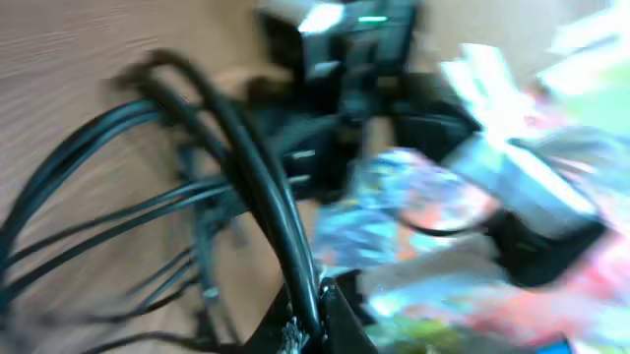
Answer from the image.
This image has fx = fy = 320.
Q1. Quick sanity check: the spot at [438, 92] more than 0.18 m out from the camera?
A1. yes

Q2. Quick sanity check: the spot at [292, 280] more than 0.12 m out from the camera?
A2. no

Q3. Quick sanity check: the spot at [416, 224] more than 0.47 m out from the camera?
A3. yes

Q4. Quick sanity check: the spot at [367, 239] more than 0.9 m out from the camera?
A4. yes

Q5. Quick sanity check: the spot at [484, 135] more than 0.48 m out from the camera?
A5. no

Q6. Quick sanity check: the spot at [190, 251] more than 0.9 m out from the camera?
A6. no

